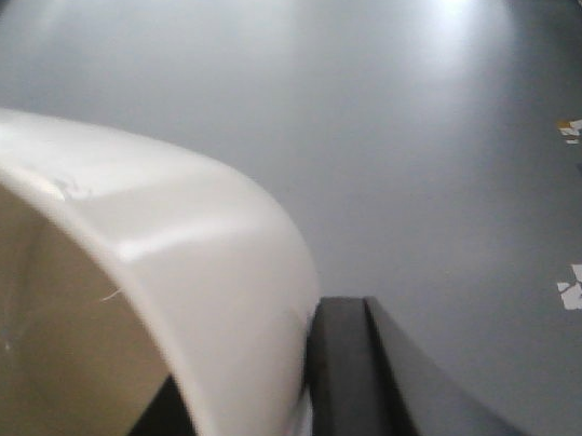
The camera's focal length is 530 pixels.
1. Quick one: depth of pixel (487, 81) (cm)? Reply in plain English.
Pixel (487, 81) appears at a camera distance of 171.1 centimetres.
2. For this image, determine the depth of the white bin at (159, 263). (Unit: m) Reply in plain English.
The estimated depth of the white bin at (159, 263) from the camera is 0.078 metres.
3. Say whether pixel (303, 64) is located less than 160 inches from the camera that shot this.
Yes
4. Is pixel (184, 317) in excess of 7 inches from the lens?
No
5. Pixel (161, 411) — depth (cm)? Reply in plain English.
Seen from the camera, pixel (161, 411) lies at a depth of 8.8 centimetres.
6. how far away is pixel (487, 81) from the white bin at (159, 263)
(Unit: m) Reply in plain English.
The distance of the white bin at (159, 263) from pixel (487, 81) is about 1.815 metres.
